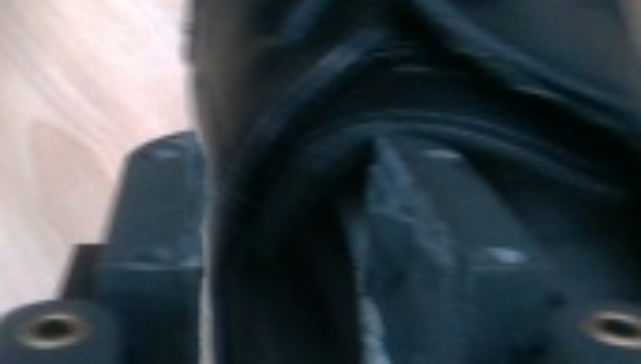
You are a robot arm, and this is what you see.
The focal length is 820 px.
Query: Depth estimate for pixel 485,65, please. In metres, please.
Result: 0.117 m.
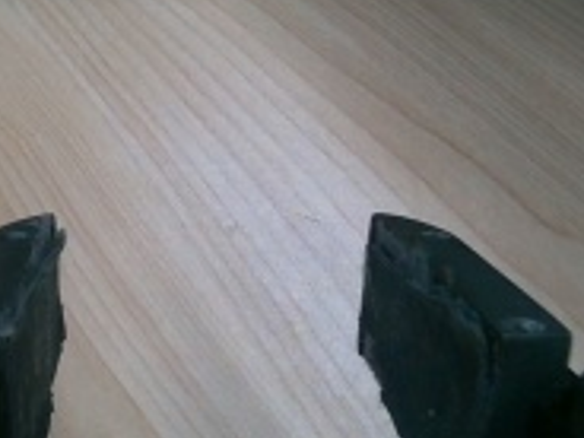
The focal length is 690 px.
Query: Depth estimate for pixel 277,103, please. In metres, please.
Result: 0.216 m.
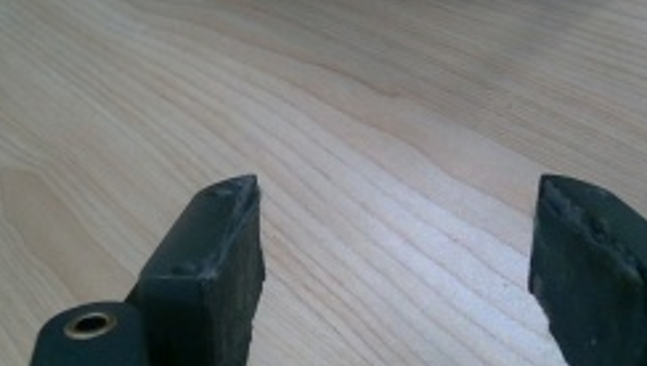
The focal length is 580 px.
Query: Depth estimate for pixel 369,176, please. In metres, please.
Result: 0.208 m.
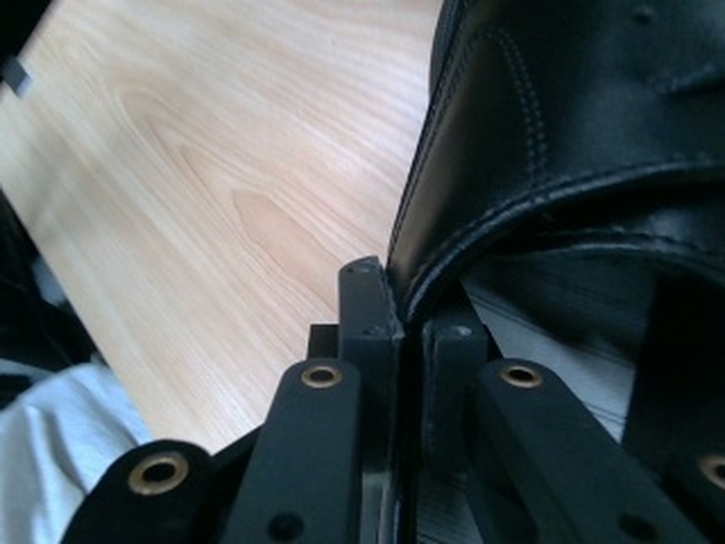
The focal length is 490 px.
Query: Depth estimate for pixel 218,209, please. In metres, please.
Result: 0.272 m.
